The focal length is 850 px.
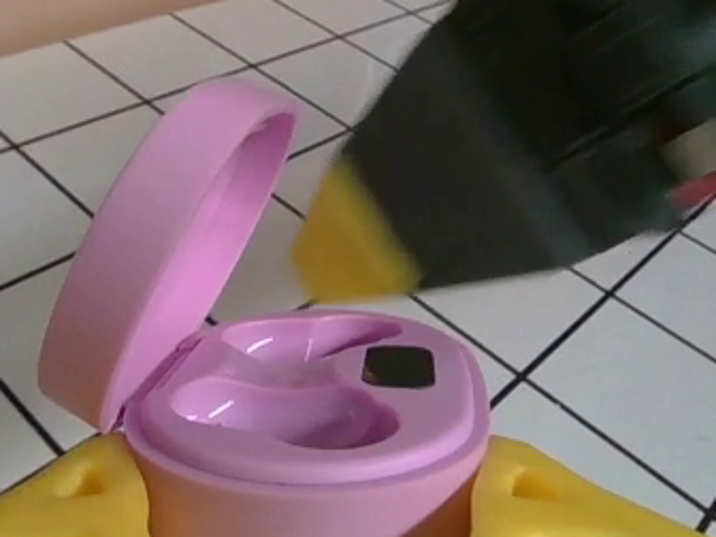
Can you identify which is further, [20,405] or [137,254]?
[20,405]

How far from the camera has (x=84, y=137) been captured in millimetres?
506

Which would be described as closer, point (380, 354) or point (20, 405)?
point (380, 354)

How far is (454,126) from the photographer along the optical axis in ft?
0.590

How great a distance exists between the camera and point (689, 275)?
1.747 ft

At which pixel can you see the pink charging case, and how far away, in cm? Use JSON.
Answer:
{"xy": [301, 474], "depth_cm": 7.7}

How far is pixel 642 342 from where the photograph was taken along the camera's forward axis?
1.560 ft

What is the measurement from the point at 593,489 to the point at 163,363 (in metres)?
0.048

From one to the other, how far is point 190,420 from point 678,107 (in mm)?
126

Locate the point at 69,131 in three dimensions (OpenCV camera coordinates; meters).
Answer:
(-0.180, -0.085, 0.507)

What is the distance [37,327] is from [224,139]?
1.118ft

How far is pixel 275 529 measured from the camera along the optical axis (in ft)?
0.255

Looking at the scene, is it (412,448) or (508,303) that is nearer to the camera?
(412,448)

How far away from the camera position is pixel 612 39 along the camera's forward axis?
0.547 ft

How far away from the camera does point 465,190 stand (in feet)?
0.594

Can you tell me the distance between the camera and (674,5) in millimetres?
184

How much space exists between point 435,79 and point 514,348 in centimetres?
28.8

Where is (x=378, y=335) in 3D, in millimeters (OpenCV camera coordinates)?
(2, 8, 111)
